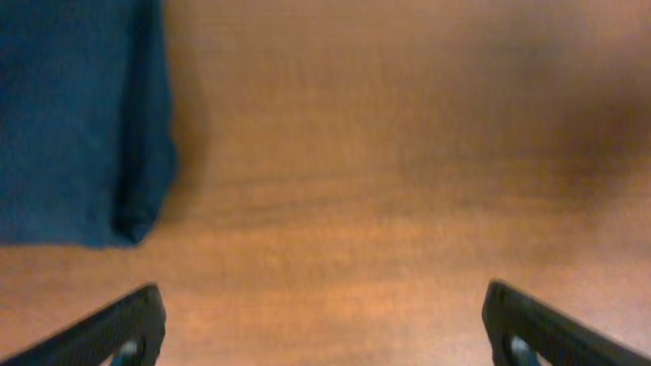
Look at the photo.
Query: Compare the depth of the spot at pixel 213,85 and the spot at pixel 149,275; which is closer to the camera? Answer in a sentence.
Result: Pretty sure it's the spot at pixel 149,275.
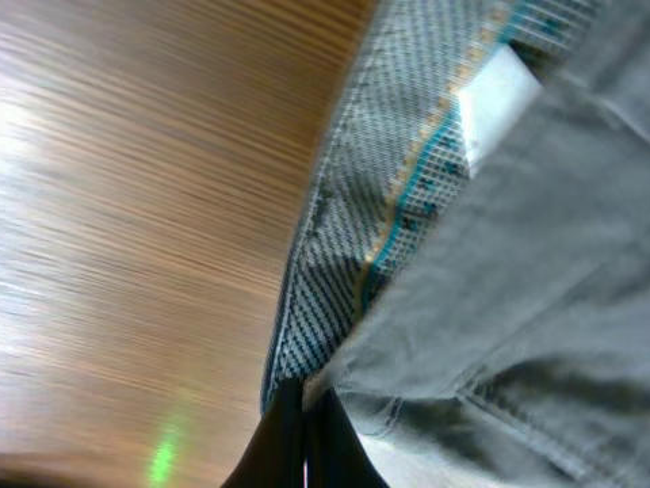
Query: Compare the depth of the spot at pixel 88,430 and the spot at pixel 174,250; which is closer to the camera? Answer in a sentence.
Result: Pretty sure it's the spot at pixel 174,250.
